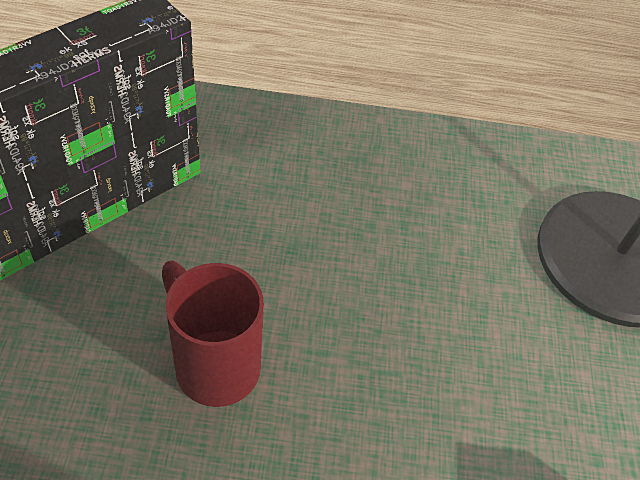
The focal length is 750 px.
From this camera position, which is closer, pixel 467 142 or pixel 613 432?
pixel 613 432

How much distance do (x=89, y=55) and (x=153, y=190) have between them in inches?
6.92

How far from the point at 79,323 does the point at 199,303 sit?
0.118m

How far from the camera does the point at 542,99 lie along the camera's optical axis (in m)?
2.198

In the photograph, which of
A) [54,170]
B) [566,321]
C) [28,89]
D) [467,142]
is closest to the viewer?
[28,89]

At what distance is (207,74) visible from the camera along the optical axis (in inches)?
84.23

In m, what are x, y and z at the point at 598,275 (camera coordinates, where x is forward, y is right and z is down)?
(0.691, 0.257, 0.033)

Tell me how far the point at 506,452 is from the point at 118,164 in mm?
406

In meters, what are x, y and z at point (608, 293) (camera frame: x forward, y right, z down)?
(0.680, 0.262, 0.049)

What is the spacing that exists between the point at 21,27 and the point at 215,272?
6.300ft

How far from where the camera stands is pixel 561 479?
23.24 inches

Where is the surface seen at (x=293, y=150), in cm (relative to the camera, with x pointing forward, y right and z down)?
(77.7, -2.7, -9.3)

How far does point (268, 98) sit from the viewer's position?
820mm

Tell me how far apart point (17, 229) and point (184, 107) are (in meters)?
0.176

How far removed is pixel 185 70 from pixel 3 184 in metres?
0.174

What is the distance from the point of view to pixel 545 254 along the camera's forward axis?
27.73 inches

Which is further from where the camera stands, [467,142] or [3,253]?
[467,142]

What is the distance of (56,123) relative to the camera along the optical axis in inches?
22.74

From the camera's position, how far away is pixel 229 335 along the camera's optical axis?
63.7 centimetres

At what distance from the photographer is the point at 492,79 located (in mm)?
2233

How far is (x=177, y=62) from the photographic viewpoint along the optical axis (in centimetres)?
62.2

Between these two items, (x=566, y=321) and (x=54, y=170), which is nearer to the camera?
(x=54, y=170)

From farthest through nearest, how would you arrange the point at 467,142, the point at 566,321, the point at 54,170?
the point at 467,142
the point at 566,321
the point at 54,170
